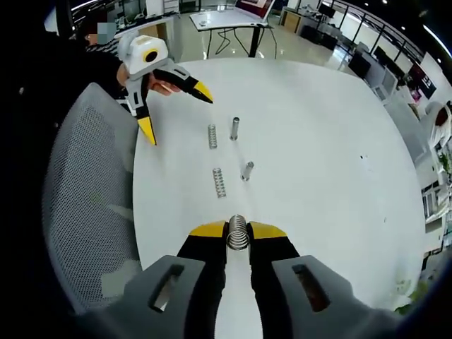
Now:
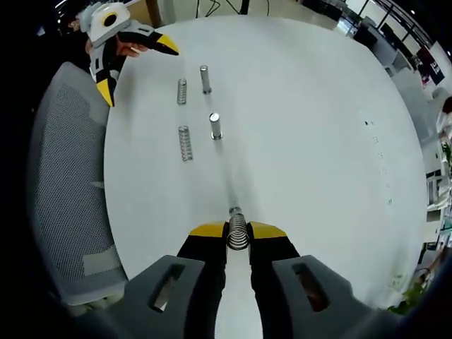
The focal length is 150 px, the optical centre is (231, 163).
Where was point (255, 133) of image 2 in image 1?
[274, 175]
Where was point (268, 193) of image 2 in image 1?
[287, 222]
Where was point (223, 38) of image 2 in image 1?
[240, 83]
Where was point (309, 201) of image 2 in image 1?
[318, 226]
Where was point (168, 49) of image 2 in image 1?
[203, 96]
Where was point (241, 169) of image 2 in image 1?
[266, 204]
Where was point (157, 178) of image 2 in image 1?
[195, 211]
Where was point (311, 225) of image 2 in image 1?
[320, 244]
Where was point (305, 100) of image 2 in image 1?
[311, 143]
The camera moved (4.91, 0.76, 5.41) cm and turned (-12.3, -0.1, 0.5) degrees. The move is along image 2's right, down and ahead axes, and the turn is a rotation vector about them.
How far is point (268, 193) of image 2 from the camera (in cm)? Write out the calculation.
Same point in image 1: (287, 222)
Lens distortion: too large to triangulate
Depth ~ 20.8 cm
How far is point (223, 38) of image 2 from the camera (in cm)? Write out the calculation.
Same point in image 1: (240, 83)
Lens distortion: too large to triangulate
Depth ~ 30.8 cm
